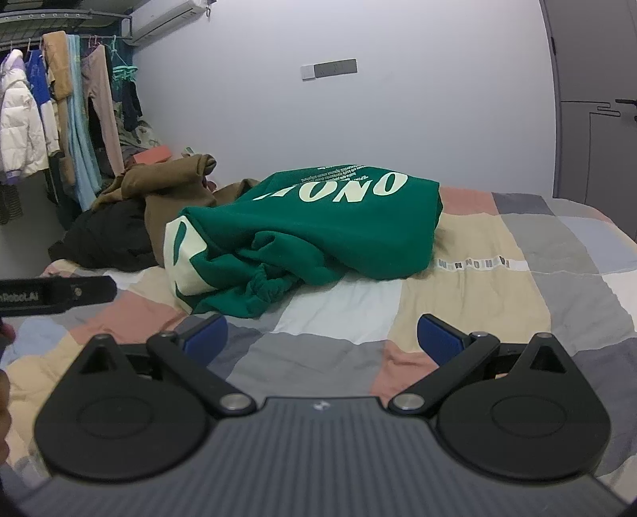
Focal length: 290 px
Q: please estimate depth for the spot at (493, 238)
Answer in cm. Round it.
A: 52cm
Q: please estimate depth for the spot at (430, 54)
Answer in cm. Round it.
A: 136cm
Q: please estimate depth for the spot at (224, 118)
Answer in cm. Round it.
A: 180cm
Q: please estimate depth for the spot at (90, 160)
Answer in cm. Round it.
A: 129cm
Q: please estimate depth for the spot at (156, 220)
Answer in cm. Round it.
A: 64cm
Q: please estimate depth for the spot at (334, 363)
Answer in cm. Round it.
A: 32cm
